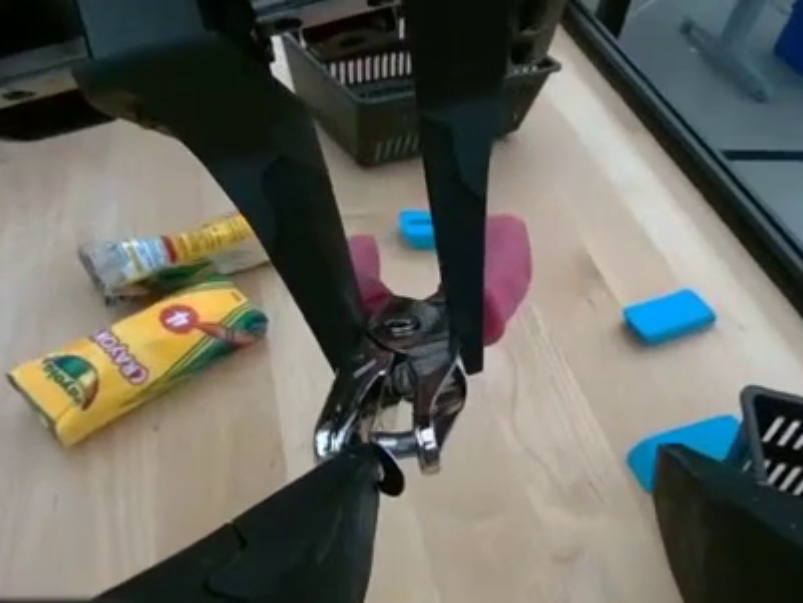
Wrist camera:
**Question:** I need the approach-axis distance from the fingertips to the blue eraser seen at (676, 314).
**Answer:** 0.236 meters

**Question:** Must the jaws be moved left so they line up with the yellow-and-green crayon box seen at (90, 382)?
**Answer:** yes

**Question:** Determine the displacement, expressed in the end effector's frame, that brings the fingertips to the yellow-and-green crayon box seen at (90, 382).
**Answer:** left 0.148 meters; down 0.038 meters; forward 0.131 meters

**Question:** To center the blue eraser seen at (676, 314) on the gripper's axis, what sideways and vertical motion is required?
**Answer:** right 0.108 meters; down 0.043 meters

